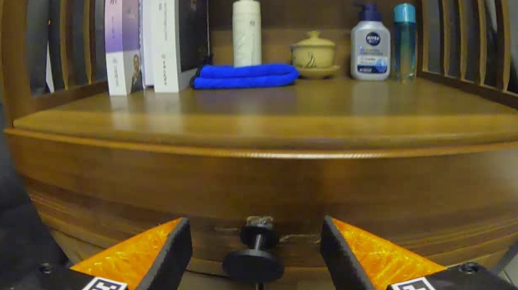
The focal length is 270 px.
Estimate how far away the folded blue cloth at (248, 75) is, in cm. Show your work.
Physical size ~ 13.5 cm
Opposite edges: (194, 78), (299, 74)
Size in pixels = sqrt((299 - 194)**2 + (78 - 74)**2) = 105 px
Depth = focal length * physical size / size in pixels = 270 * 13.5 / 105 = 34.7 cm
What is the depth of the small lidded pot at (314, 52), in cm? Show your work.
Physical size ~ 6.9 cm
Opposite edges: (292, 57), (336, 52)
Size in pixels = sqrt((336 - 292)**2 + (57 - 52)**2) = 44 px
Depth = focal length * physical size / size in pixels = 270 * 6.9 / 44 = 42.3 cm
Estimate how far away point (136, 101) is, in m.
0.28
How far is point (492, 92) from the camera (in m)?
0.24
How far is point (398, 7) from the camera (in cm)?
36.0
